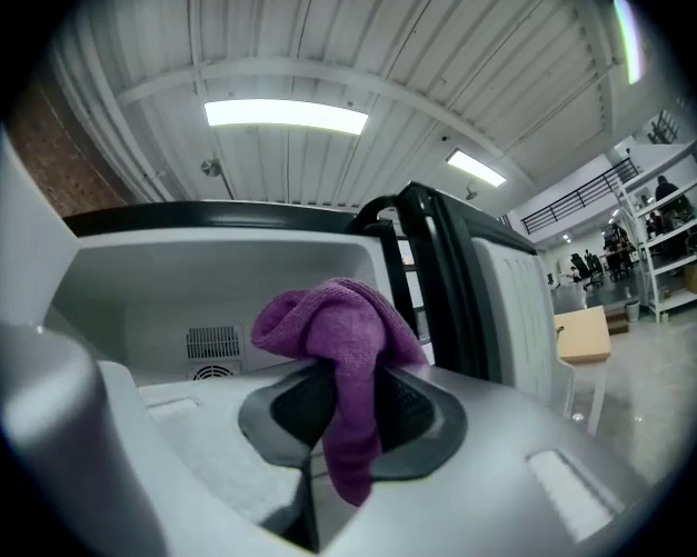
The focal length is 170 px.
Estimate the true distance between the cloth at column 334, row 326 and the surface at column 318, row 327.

As the crow flies, the cloth at column 334, row 326 to the surface at column 318, row 327 is 1.0 cm.

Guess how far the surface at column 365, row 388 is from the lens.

Seen from the camera, the surface at column 365, row 388 lies at a depth of 8.7 cm.

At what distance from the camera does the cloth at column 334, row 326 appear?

From the lens, the cloth at column 334, row 326 is about 9.0 cm away.

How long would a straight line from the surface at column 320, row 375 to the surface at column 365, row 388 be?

The vector from the surface at column 320, row 375 to the surface at column 365, row 388 has a length of 2.8 cm.

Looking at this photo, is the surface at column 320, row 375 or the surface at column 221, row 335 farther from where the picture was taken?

Checking the surface at column 320, row 375 against the surface at column 221, row 335, the farther from the camera turns out to be the surface at column 221, row 335.

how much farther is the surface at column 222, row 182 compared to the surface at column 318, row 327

The distance from the camera to the surface at column 222, row 182 exceeds that to the surface at column 318, row 327 by 145.8 cm.

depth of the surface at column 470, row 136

The range from the camera to the surface at column 470, row 136 is 110.6 cm.

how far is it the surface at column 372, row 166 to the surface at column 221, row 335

In the real scene, the surface at column 372, row 166 and the surface at column 221, row 335 are separated by 212.7 cm, point to point.

